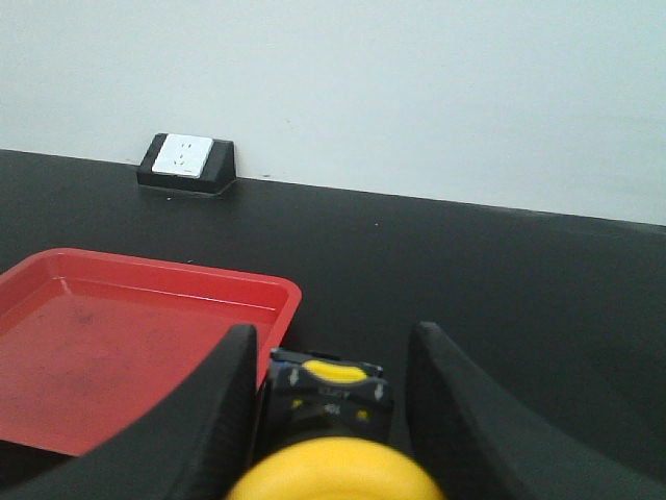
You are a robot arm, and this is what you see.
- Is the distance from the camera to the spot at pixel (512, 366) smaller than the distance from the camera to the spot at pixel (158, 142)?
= yes
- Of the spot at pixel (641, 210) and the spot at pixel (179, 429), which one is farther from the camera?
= spot at pixel (641, 210)
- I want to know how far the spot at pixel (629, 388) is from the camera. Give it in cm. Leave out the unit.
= 50.1
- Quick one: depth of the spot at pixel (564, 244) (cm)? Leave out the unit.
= 76.1
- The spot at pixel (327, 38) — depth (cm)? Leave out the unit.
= 81.5
